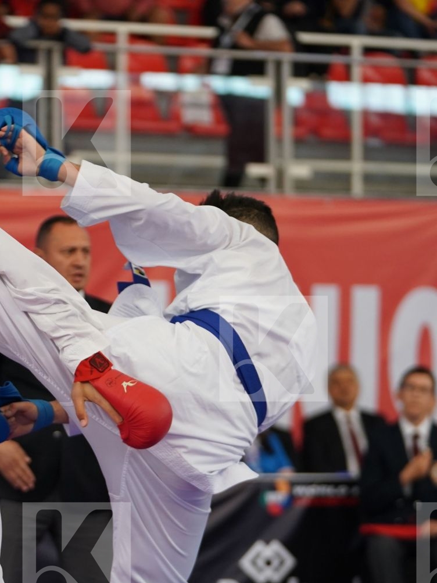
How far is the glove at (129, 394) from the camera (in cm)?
680.0
